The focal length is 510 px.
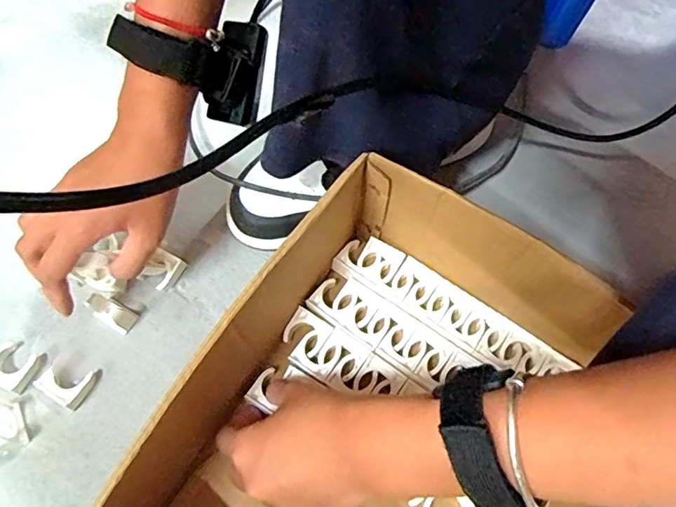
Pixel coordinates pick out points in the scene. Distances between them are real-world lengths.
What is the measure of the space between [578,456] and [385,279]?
0.234 m

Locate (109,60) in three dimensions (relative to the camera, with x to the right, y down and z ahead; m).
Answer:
(-0.240, -0.203, 0.535)

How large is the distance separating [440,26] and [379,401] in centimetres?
20.9

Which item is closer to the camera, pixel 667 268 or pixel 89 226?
pixel 89 226

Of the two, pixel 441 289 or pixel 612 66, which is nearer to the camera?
pixel 441 289

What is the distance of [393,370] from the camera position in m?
0.379

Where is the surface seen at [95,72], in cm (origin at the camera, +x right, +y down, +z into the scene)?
(-25.2, -18.9, 53.1)

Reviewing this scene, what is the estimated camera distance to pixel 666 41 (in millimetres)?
539

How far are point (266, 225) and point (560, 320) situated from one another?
9.13 inches

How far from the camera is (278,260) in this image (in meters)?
0.301

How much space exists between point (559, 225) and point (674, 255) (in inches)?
3.77

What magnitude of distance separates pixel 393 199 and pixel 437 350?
0.397ft

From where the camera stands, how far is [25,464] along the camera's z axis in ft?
1.213

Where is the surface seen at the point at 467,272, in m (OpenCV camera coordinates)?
(0.098, 0.014, 0.386)

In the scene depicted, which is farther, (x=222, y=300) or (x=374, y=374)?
(x=222, y=300)

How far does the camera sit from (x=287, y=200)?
40.3 cm

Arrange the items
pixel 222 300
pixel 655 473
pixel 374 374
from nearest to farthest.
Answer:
pixel 655 473, pixel 374 374, pixel 222 300

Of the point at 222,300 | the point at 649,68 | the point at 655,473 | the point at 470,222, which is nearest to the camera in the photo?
the point at 655,473

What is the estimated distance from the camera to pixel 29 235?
345 millimetres

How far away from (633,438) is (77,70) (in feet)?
1.866

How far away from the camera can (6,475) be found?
367mm

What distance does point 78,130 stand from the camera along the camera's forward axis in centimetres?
51.7

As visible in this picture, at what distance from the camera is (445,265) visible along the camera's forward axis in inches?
15.63
